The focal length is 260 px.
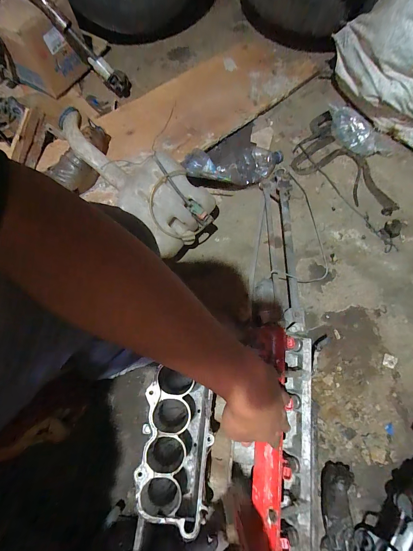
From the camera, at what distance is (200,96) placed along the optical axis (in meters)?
0.895

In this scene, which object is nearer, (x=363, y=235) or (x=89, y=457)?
(x=89, y=457)

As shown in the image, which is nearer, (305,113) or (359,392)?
(359,392)

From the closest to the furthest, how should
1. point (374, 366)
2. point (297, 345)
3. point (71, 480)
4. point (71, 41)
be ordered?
1. point (297, 345)
2. point (71, 480)
3. point (374, 366)
4. point (71, 41)

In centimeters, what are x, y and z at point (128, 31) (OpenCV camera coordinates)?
(-26.2, -82.4, 87.5)

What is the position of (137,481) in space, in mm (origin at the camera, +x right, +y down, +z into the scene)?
(-103, 308, 386)

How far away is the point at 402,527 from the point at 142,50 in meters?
1.410

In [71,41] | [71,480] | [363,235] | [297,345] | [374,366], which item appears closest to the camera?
[297,345]

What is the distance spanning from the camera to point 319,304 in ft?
2.176

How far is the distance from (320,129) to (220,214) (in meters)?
0.414

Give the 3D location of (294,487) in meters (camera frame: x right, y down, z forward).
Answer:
(0.144, 0.345, 0.421)

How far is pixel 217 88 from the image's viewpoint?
88.5 centimetres

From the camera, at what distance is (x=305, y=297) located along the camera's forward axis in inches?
26.47

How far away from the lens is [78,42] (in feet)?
2.500

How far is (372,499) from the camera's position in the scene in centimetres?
53.1

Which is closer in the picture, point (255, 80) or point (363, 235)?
point (363, 235)

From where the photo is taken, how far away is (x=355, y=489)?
541 mm

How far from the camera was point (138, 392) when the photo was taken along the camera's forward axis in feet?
2.043

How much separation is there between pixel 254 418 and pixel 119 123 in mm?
853

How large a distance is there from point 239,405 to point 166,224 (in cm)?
47.8

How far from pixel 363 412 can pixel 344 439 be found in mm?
76

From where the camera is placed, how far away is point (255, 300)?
2.058ft

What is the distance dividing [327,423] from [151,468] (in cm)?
40.3
